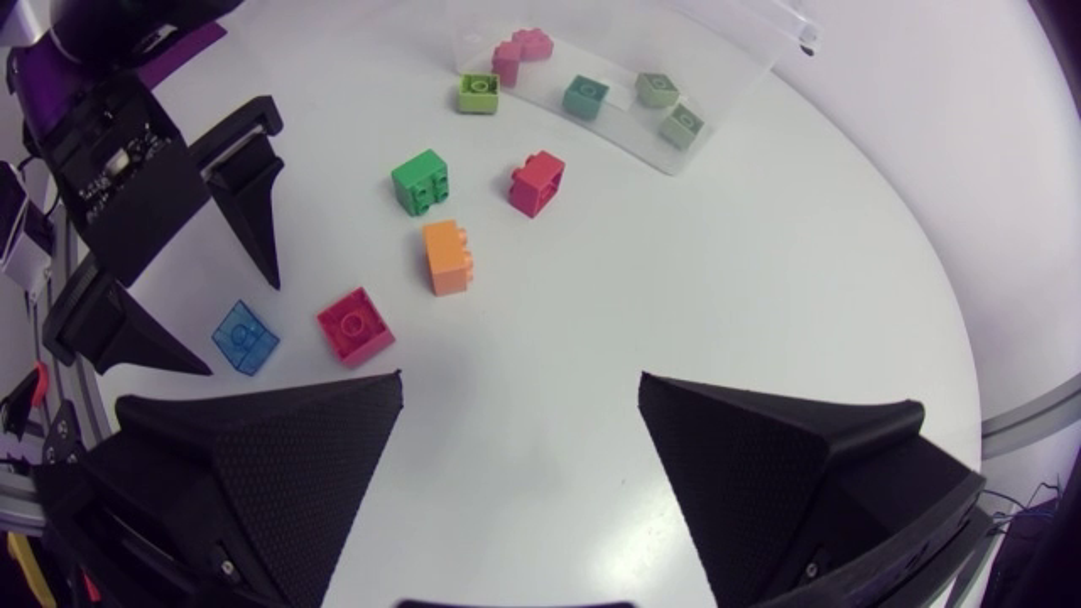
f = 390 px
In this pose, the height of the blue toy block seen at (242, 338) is twenty-three millimetres.
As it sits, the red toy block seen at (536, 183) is thirty-one millimetres tall.
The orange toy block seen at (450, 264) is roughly twenty-three millimetres across.
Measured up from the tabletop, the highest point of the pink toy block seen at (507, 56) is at fifty-two millimetres.
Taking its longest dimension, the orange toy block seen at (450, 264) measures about forty-one millimetres.
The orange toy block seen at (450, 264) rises thirty-one millimetres from the tabletop.
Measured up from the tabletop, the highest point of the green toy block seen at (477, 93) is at twenty-two millimetres.
